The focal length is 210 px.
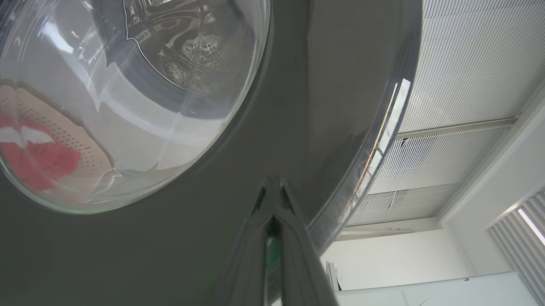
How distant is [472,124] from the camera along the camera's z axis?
147.7 centimetres

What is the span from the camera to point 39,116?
1.275ft

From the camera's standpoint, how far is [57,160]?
0.434 m

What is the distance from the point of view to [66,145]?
43.3 cm

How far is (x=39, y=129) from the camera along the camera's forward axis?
1.299ft

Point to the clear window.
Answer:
(128, 97)
